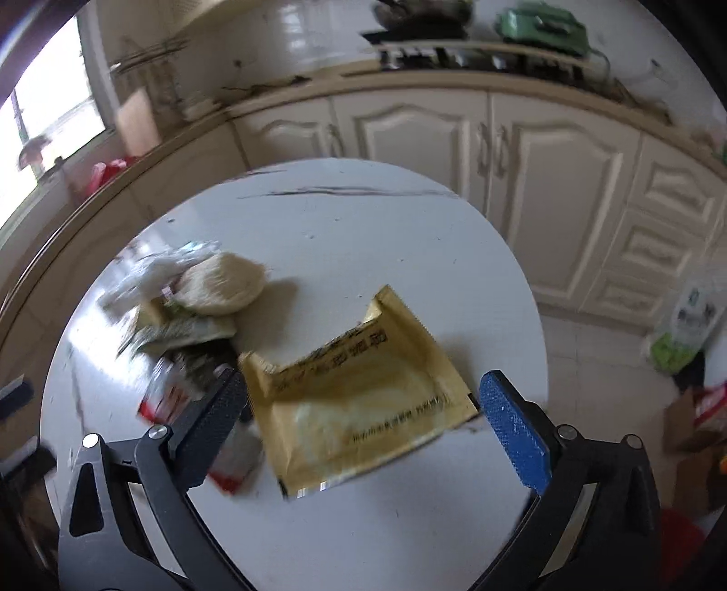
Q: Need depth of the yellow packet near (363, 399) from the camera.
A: 132 millimetres
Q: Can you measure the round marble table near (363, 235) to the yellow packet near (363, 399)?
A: 144 millimetres
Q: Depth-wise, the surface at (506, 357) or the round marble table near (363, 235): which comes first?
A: the surface at (506, 357)
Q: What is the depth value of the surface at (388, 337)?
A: 137 millimetres
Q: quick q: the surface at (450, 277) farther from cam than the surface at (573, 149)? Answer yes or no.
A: no
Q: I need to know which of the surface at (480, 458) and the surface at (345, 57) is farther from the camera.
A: the surface at (345, 57)
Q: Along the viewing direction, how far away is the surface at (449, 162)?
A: 640 millimetres
